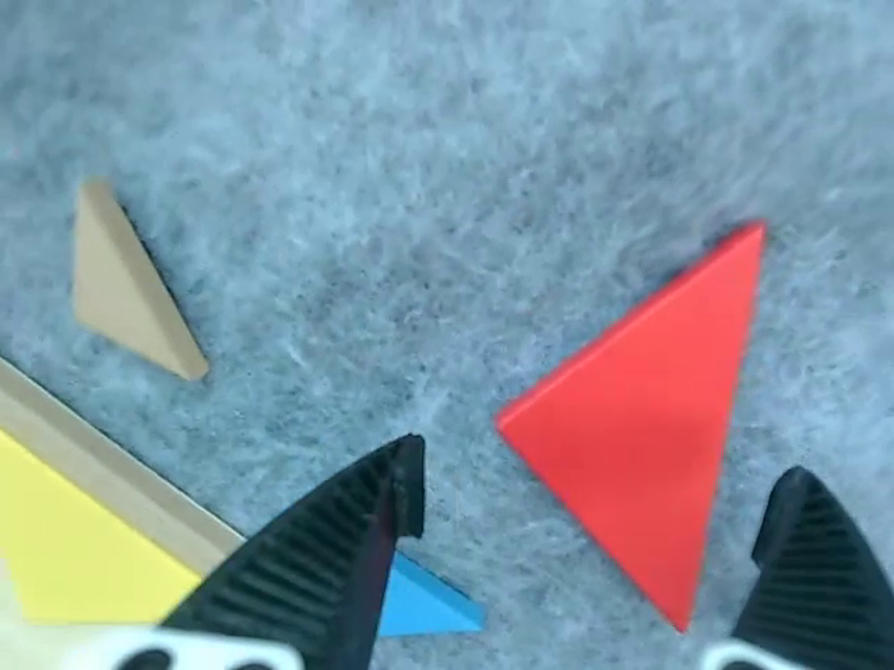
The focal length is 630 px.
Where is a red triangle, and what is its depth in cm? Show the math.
Location: (622, 432)
Endpoints: (533, 388), (726, 427)
Apparent size = √((726 - 533)² + (427 - 388)²) = 197 px
Actual size ≈ 4.1 cm
Depth = focal length × actual size / apparent size = 630 × 4.1 / 197 = 13.1 cm
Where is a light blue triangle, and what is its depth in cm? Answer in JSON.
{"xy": [423, 606], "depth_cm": 15.6}
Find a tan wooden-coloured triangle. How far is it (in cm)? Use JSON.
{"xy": [122, 299], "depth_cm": 14.6}
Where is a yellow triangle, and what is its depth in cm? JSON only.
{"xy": [81, 568], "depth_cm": 17.1}
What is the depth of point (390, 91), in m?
0.13
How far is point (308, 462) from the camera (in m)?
0.16
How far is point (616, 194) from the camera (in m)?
0.13
